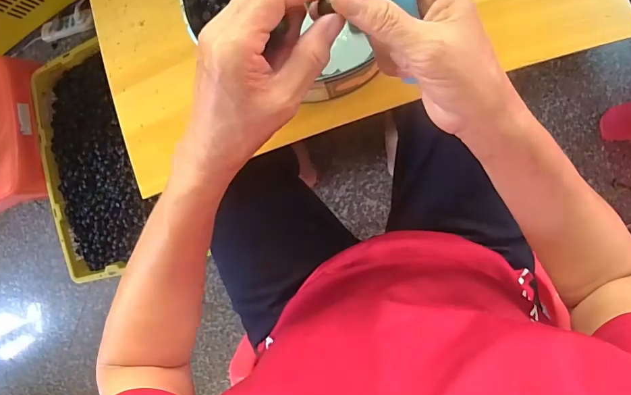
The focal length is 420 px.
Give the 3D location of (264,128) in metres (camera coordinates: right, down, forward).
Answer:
(-0.030, -0.041, 0.246)

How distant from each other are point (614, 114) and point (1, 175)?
137.3cm

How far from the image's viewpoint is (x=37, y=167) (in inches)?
28.43

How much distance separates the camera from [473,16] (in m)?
0.221

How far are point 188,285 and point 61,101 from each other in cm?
69.7

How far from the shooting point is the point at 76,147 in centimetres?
76.1

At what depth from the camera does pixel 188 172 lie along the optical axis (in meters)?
0.266

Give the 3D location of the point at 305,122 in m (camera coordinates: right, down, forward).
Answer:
(-0.009, -0.070, 0.386)

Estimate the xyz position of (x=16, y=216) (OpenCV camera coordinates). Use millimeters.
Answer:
(-898, 51, 1016)

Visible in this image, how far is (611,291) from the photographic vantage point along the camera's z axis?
0.259 meters

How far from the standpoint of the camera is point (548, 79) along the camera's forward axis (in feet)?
2.797

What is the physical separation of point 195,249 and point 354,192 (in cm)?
65.3

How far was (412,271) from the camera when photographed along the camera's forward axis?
371 millimetres

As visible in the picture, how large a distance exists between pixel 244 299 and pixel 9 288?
1.037m

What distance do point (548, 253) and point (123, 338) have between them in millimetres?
355

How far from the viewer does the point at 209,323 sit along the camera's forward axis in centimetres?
97.5

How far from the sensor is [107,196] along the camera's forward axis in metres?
0.756
